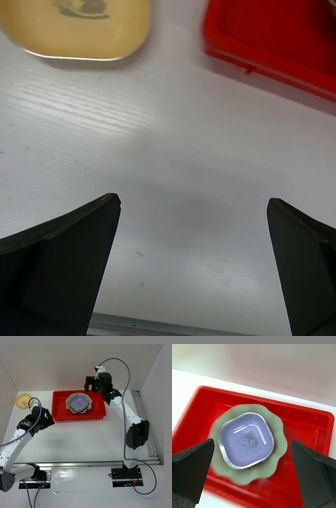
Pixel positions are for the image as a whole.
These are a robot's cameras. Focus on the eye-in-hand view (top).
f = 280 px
**Question:** Should the TCP slide left or right to align with the yellow plate at (70, 28)?
**Answer:** Going by the photo, left.

**Question:** how far in front of the tool tip is the yellow plate at (70, 28), along the approach
**Answer:** About 21.6 centimeters.

